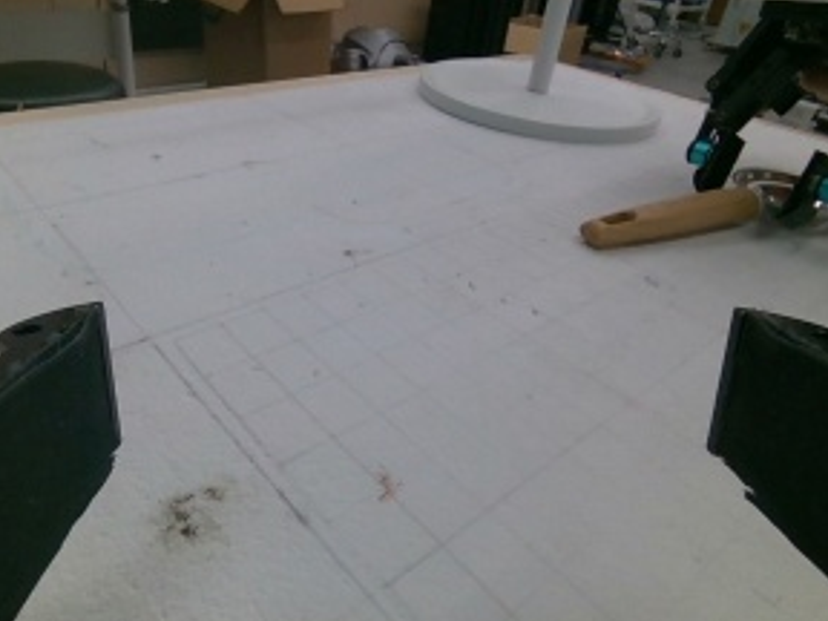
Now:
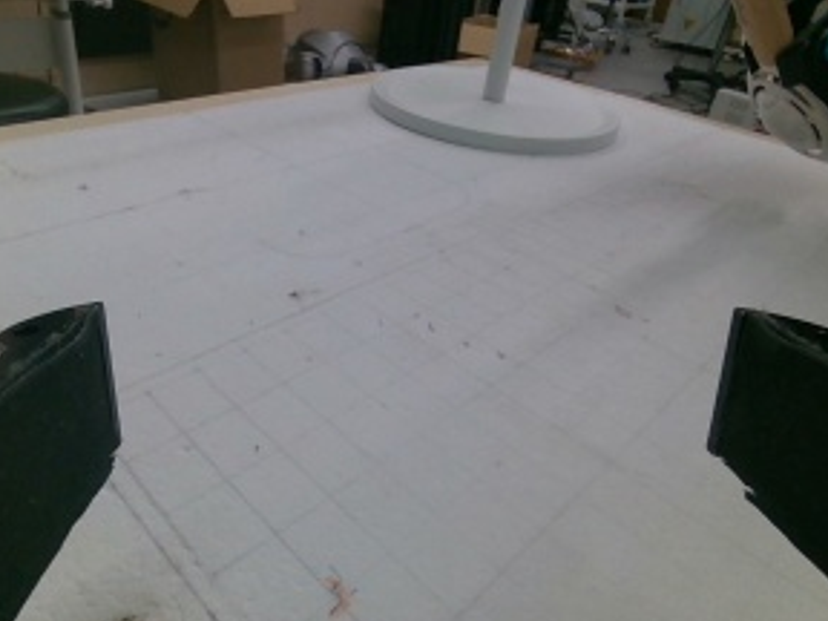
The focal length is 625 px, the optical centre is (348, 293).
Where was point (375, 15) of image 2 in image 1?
[421, 14]
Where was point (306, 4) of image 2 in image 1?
[354, 1]
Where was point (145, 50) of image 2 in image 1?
[196, 44]
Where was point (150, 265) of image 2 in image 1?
[219, 224]
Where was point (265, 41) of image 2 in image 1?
[313, 38]
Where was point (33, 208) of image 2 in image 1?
[113, 173]
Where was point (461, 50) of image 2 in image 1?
[507, 49]
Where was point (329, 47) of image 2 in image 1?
[375, 44]
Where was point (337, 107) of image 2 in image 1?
[387, 94]
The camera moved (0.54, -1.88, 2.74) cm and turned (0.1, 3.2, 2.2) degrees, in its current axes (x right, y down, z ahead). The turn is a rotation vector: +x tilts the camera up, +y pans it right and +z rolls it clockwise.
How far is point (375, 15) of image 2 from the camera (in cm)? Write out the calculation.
Same point in image 1: (421, 14)
Lens distortion: small
Without the rotation = (421, 14) rotated by (-0.1, -3.2, -2.2) degrees = (375, 15)
Disparity in x = 375 - 375 = 0 px, too small to triangulate
Depth by eye ≈ 290.2 cm
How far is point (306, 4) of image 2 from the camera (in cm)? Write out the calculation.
Same point in image 1: (354, 1)
Lens distortion: small
Without the rotation = (354, 1) rotated by (-0.1, -3.2, -2.2) degrees = (308, 3)
Disparity in x = 308 - 306 = 2 px, too small to triangulate
Depth by eye ≈ 266.3 cm
